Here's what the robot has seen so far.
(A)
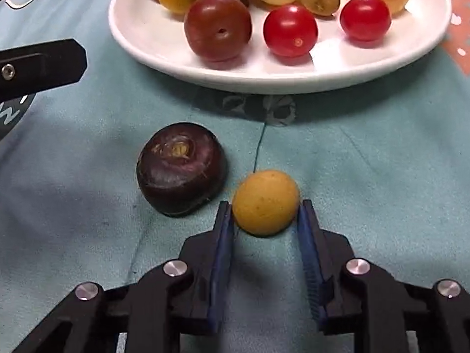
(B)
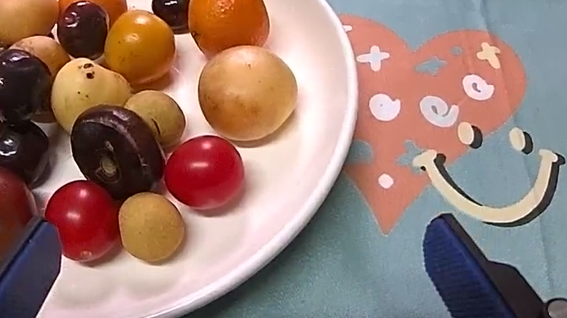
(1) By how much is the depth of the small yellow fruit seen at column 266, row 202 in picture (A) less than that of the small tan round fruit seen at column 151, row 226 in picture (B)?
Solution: 45mm.
